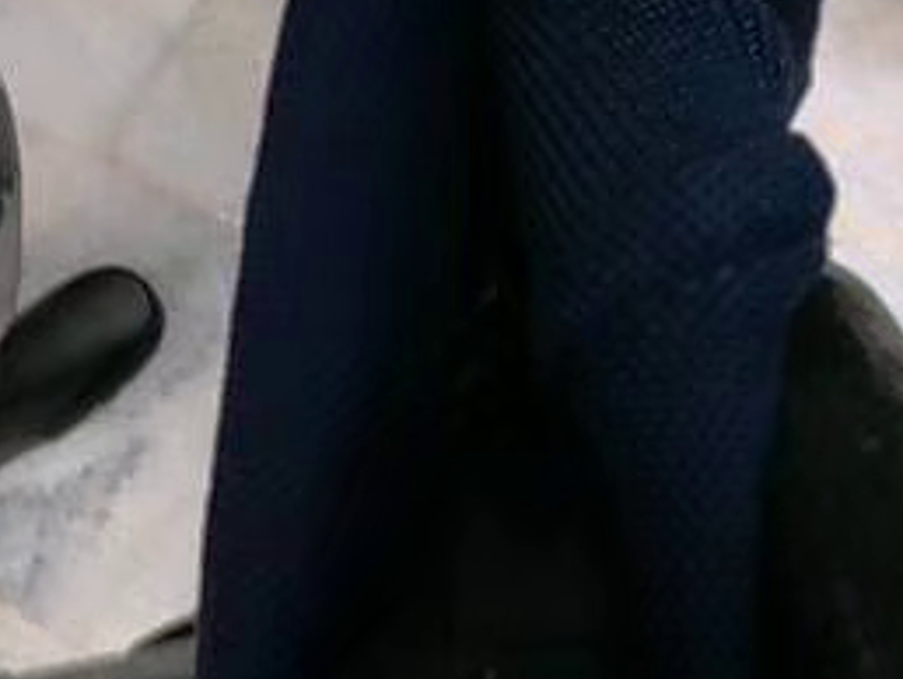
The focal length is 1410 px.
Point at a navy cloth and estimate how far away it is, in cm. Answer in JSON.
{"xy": [565, 92], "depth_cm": 6.9}
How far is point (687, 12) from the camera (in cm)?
6.9
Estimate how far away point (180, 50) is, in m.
0.801
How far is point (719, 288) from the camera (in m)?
0.064
